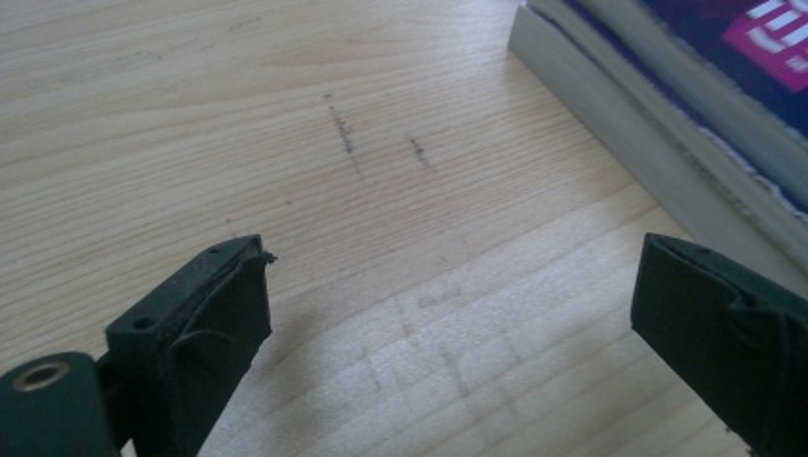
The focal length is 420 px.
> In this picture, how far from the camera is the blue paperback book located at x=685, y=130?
around 4.3 in
